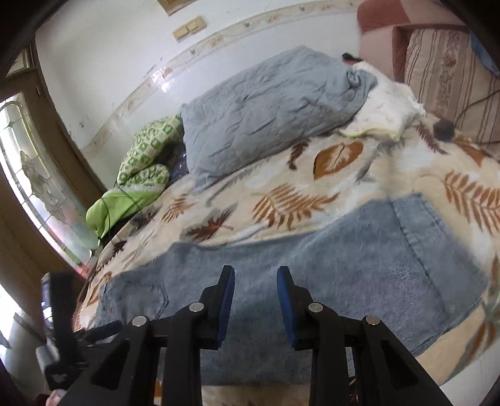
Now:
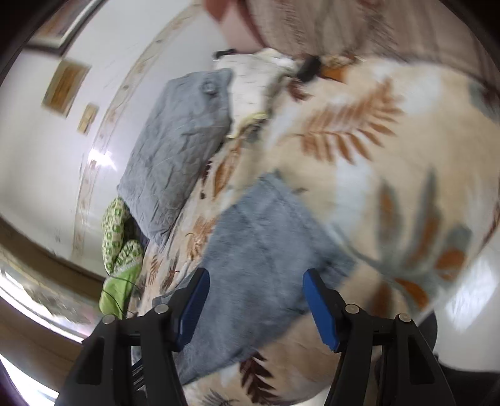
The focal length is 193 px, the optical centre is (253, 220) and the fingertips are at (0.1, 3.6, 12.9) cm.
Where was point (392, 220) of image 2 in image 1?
[496, 282]
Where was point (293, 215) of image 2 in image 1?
[449, 245]
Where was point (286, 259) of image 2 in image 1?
[443, 280]
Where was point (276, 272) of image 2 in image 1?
[434, 289]
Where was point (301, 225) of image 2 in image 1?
[456, 257]
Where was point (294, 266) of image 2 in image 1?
[451, 291]
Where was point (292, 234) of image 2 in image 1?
[448, 260]
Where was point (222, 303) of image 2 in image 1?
[368, 301]
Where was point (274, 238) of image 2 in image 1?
[430, 256]
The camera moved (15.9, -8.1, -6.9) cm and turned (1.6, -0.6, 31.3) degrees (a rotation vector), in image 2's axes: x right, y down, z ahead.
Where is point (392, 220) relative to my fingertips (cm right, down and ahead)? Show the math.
Match in image 1: (496, 282)
Lens distortion: too large to triangulate
Depth by eye ≈ 12.7 cm
Right of the camera ≈ 11.3 cm
Down from the camera ≈ 0.0 cm
Offset = (right, down, depth) − fingertips = (11.3, 0.0, 12.7) − (0.1, 3.6, 12.9) = (11.2, -3.6, -0.2) cm
Between the fingers? no
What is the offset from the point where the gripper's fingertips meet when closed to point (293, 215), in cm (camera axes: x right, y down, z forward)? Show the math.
Match in image 1: (449, 245)
Lens distortion: too large to triangulate
Depth by eye ≈ 19.2 cm
Right of the camera = (x − centre x) × depth / focal length = (293 − 253) × 19.2 / 193 = 4.0 cm
Down from the camera = (y − centre y) × depth / focal length = (215 − 220) × 19.2 / 193 = -0.5 cm
Offset = (right, down, depth) − fingertips = (4.0, -0.5, 19.2) − (0.1, 3.6, 12.9) = (3.9, -4.1, 6.3) cm
Between the fingers? no
